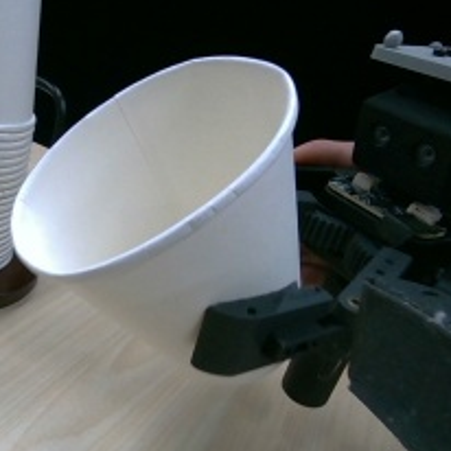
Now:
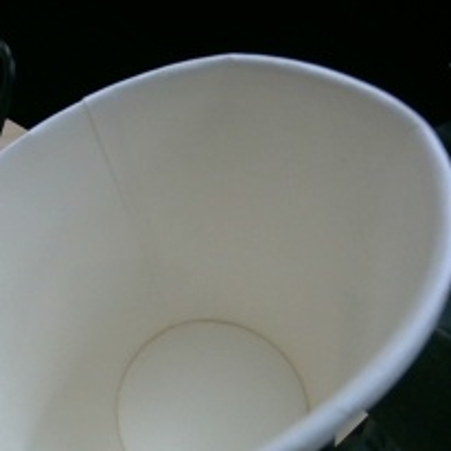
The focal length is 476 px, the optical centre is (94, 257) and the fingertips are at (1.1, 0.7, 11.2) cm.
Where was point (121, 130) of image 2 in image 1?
[139, 112]
